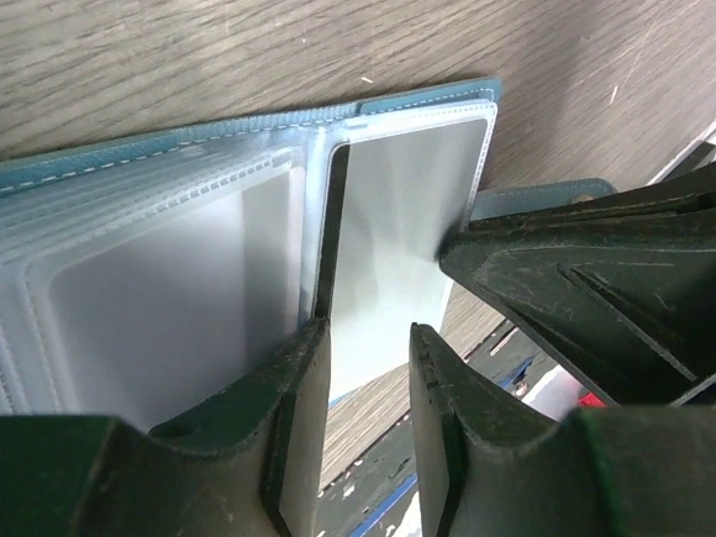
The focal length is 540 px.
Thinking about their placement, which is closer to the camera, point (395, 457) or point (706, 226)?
point (706, 226)

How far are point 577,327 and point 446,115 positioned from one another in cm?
7.9

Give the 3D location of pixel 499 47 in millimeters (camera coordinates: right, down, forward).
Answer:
(41, -64, 153)

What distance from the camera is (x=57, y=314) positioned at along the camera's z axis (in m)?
0.086

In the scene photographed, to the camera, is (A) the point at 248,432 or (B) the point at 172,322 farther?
(B) the point at 172,322

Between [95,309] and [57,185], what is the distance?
21mm

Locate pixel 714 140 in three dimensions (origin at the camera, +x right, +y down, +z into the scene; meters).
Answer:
(0.274, -0.099, 0.396)

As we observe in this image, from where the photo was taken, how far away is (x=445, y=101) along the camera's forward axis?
146 millimetres

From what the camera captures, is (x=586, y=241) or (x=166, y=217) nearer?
(x=166, y=217)

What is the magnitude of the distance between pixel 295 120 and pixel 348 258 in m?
0.043

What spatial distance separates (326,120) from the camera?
121mm

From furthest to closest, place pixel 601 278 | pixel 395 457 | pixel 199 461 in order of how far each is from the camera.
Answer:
pixel 395 457
pixel 601 278
pixel 199 461

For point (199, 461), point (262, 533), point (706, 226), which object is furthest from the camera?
point (706, 226)

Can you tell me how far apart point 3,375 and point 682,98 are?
34.0 centimetres

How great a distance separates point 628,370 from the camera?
0.165 m

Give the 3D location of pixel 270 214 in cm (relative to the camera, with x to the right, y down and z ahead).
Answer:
(-1.8, -1.2, 11.4)

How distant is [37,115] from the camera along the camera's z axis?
0.266ft

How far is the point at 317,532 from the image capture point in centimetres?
23.2

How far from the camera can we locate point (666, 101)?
28.0 cm

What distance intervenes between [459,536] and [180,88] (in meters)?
0.083

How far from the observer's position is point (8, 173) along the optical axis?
0.081 meters

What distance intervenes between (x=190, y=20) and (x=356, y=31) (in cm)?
3.8

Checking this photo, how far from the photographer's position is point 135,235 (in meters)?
0.091
